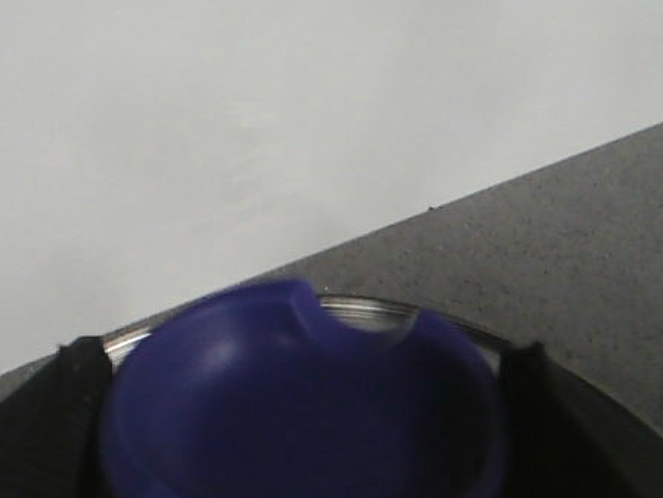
> Please identify which of the spot at pixel (176, 149) and the dark-blue lid seen at (301, 445) is nearest the camera. Answer in a sentence.
Of the spot at pixel (176, 149) and the dark-blue lid seen at (301, 445), the shallower in depth is the dark-blue lid seen at (301, 445).
> i need the depth for the spot at pixel (473, 461)
Answer in a sentence.
The scene depth at the spot at pixel (473, 461) is 10.7 cm.
> How much distance lies between the spot at pixel (337, 157) and the spot at pixel (473, 461), point to point? Answer in a sentence.
The estimated distance from the spot at pixel (473, 461) to the spot at pixel (337, 157) is 35.4 cm.
> The spot at pixel (337, 157) — depth? Answer in a sentence.
In this image, the depth of the spot at pixel (337, 157) is roughly 45.0 cm.
> What's the depth to the spot at pixel (625, 343)? Answer in a sentence.
Looking through the camera, the spot at pixel (625, 343) is about 41.4 cm away.
> depth of the spot at pixel (541, 262)
Answer in a sentence.
The spot at pixel (541, 262) lies at roughly 47.3 cm from the camera.
> So how far away from us is the spot at pixel (338, 237) in this picture? Answer in a sentence.
The distance from the camera to the spot at pixel (338, 237) is 48.9 cm.
